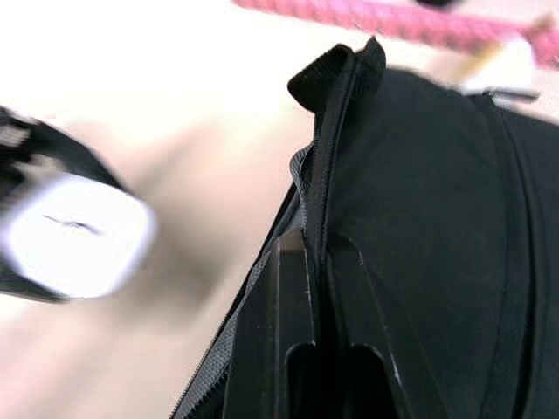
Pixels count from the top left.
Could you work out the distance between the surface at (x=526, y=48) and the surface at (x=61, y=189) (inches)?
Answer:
Around 15.6 inches, point to point.
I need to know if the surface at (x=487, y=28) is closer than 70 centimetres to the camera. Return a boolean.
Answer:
True
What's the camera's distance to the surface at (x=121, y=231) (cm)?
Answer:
15.7 centimetres or so.
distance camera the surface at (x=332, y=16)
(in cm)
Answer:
Looks like 37.3 centimetres.
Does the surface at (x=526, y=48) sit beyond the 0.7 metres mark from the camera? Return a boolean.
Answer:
False
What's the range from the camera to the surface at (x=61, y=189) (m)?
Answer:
Looks like 0.177 metres.
